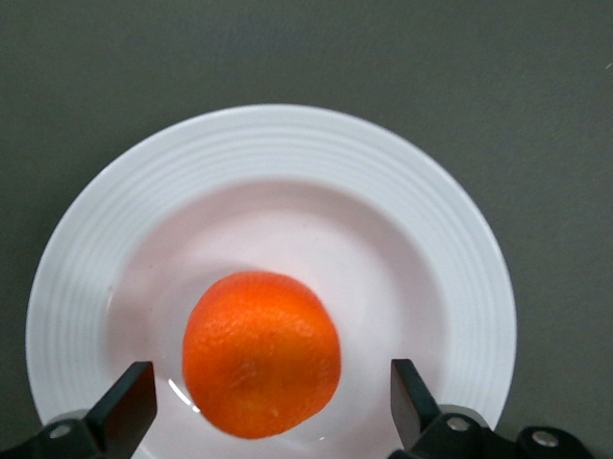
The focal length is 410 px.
The depth of the spot at pixel 168,360 is 191 millimetres.
distance from the spot at pixel 317,428 to the plate @ 275,136 is roughly 146 millimetres
The range from the camera to the plate @ 275,136 is 170 millimetres.
The image puts the spot at pixel 317,428 at a depth of 205 millimetres.
The camera sees the spot at pixel 237,181 at a depth of 174 millimetres.
In this photo, of the spot at pixel 223,366 and the spot at pixel 452,207, the more distant one is the spot at pixel 452,207.
The spot at pixel 345,345 lies at roughly 203 millimetres from the camera.
Judging by eye, the spot at pixel 86,404 is 174 millimetres from the camera.
